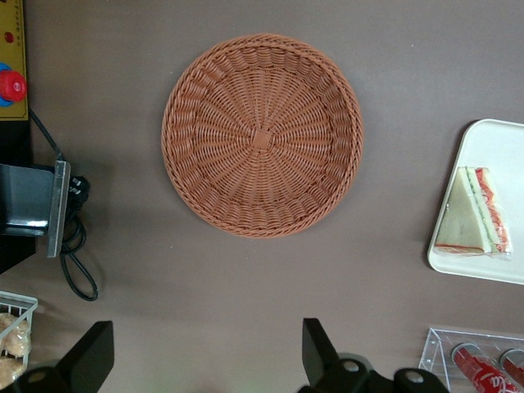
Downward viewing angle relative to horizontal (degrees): 76
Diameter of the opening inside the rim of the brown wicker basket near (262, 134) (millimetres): 274
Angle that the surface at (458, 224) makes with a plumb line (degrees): 4
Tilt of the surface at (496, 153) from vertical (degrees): 89
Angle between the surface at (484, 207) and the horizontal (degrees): 46
